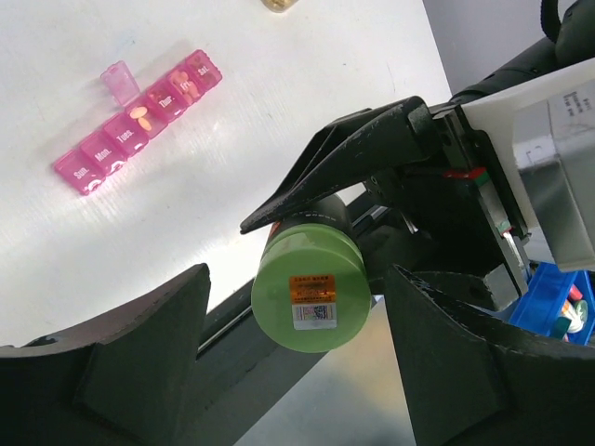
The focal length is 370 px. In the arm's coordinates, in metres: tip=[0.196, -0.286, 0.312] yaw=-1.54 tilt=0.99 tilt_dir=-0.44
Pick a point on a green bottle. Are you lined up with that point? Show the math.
Green bottle: pixel (310, 290)
Where the gripper would land if lowered vertically: (295, 270)
Gap right in the picture ≈ 0.005 m
Gap up in the picture ≈ -0.008 m
Picture right, in the arm's axes = (cos(yaw), sin(yaw)) = (cos(-1.54), sin(-1.54)) = (0.031, -1.000)
Picture up, in the arm's axes = (-sin(yaw), cos(yaw)) = (1.000, 0.031)
Move = gap right × picture right + gap up × picture up = 0.005 × (0.031, -1.000) + (-0.008) × (1.000, 0.031) = (-0.008, -0.005) m
Goal = tip + move = (0.196, -0.286) + (-0.008, -0.005) = (0.188, -0.291) m
Distance to move = √((-0.008)² + (-0.005)²) = 0.009 m
Lined up (within 0.02 m)? 0.009 < 0.02, so yes
